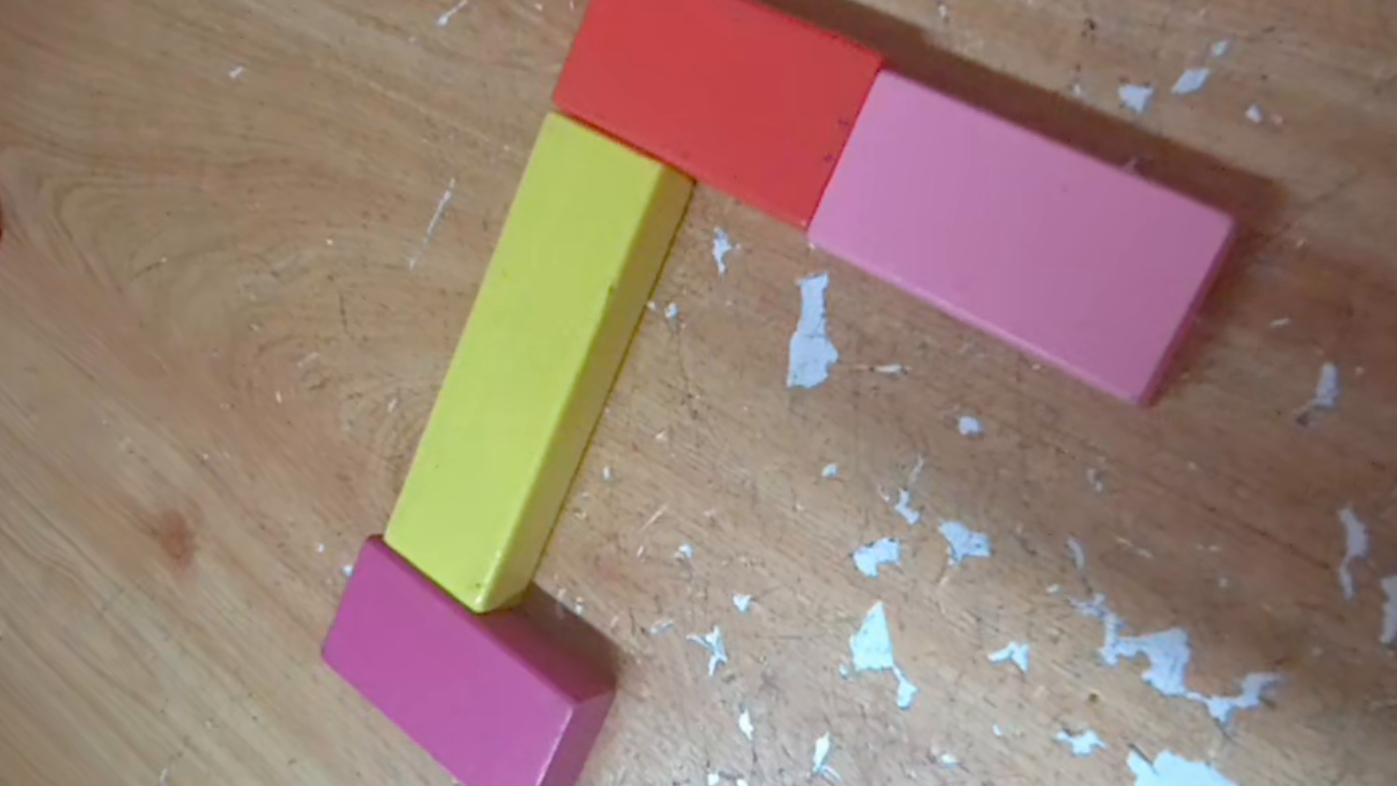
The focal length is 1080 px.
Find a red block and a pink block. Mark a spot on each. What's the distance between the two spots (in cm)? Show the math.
Red block: pixel (695, 74), depth ≈ 19.5 cm
Pink block: pixel (1048, 248), depth ≈ 16.7 cm
Difference across the image ≈ 6.5 cm
Depth difference = 19.5 − 16.7 = 2.8 cm
Total distance = √(difference across the image² + depth difference²) = √(6.5² + 2.8²) = 7.1 cm
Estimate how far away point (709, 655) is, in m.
0.21
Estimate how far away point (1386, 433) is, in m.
0.16
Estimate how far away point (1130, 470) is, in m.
0.18
